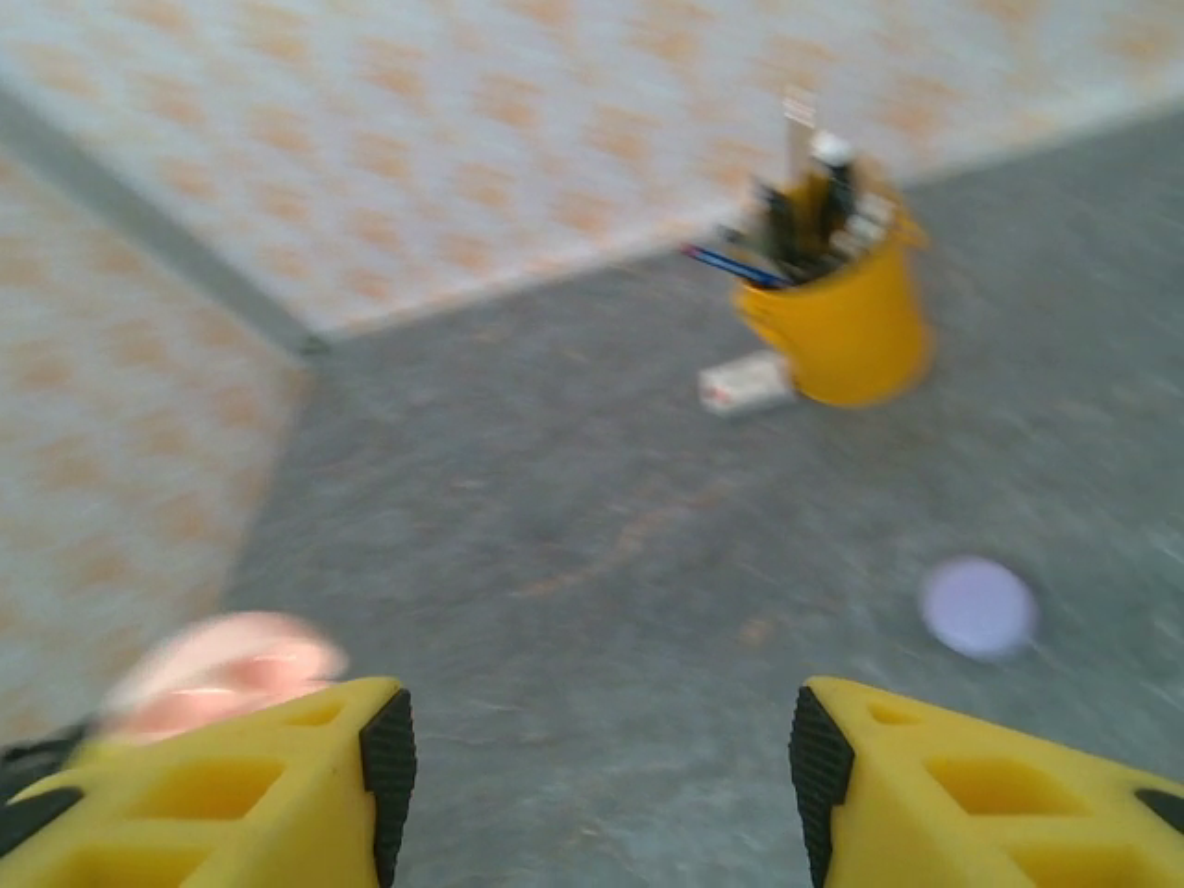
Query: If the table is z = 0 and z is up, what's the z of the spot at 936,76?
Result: It's 0.054 m up.
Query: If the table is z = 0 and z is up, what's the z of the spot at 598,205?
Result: Its height is 0.037 m.
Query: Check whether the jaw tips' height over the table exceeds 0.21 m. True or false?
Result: true
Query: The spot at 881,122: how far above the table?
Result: It's 0.031 m up.
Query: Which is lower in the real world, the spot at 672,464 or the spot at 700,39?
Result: The spot at 672,464 is lower.
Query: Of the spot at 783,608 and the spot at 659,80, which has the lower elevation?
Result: It's the spot at 783,608.
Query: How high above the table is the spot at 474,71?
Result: Its height is 0.191 m.
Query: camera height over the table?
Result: It's 0.408 m up.
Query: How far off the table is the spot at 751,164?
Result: It's 0.030 m up.
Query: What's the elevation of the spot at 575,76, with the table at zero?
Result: It's 0.156 m up.
